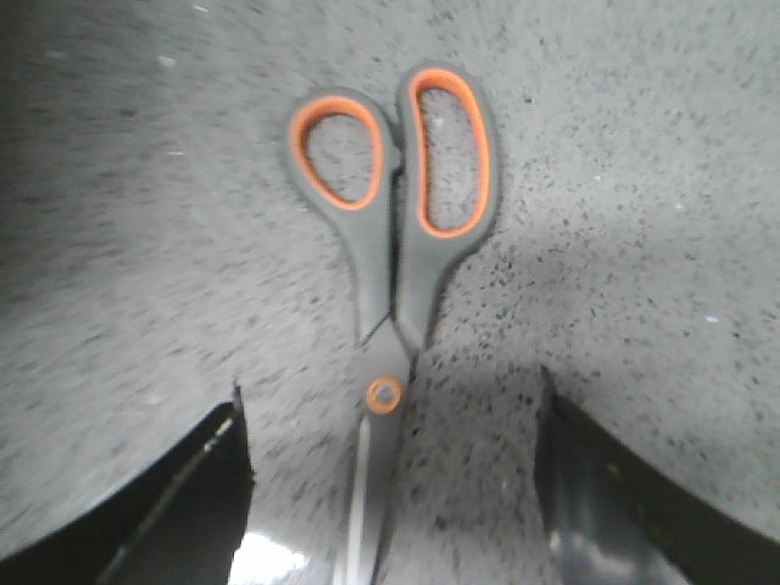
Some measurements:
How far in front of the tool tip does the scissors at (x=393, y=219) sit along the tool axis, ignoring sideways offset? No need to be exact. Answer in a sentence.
In the gripper's forward direction, the gap from the tips to the scissors at (x=393, y=219) measures 4 inches.
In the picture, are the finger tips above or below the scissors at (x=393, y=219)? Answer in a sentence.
The finger tips appear below the scissors at (x=393, y=219) in the picture.
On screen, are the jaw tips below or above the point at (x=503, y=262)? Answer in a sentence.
In the image, the jaw tips are below the point at (x=503, y=262).
